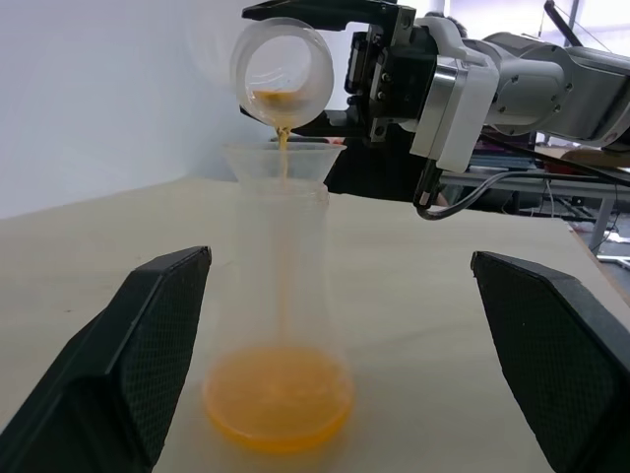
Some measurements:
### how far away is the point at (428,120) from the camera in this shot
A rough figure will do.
19 cm

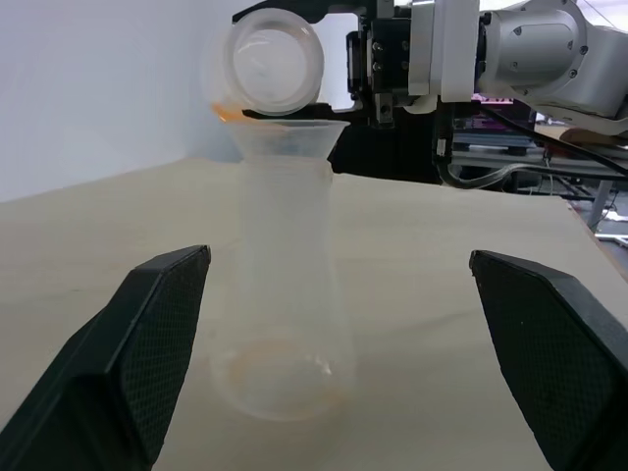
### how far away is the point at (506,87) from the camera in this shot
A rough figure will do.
22 cm

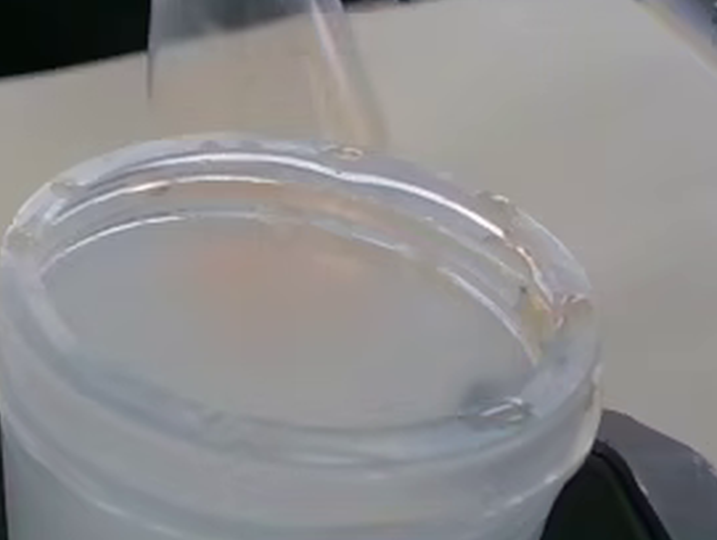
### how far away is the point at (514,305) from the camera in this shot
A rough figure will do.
9 cm

